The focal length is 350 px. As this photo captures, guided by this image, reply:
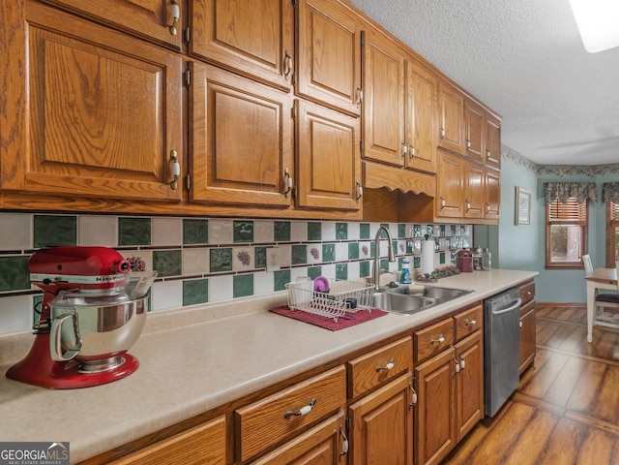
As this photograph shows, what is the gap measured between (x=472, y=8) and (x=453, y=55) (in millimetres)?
478

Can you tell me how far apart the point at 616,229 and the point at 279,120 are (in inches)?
245

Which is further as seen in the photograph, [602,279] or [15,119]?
[602,279]

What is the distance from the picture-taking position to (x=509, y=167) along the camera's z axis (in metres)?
4.54

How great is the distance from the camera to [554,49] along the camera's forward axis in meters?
2.01

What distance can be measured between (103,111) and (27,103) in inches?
6.1

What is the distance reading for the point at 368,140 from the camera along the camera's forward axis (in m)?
1.71

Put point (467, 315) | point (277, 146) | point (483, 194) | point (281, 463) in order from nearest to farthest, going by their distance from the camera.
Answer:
point (281, 463) → point (277, 146) → point (467, 315) → point (483, 194)

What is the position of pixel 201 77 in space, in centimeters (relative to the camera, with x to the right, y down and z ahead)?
(-34, -49, 109)

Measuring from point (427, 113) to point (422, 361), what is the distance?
1444 mm

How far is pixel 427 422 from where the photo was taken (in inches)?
63.9

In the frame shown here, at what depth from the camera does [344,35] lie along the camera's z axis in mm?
1583

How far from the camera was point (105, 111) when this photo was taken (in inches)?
36.0

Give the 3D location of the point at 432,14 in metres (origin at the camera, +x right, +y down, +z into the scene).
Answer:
(0.60, -1.06, 1.69)

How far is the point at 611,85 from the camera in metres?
2.52

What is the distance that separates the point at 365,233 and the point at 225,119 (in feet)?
4.37

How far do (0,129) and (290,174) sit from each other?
0.84 m

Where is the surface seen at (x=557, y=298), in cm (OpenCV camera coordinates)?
(383, 102, 539)

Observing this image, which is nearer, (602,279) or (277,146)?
(277,146)

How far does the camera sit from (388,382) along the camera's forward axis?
4.55ft

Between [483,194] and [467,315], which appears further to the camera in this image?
[483,194]

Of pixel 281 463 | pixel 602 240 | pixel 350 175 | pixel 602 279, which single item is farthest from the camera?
pixel 602 240

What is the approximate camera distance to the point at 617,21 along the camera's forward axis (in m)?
1.58
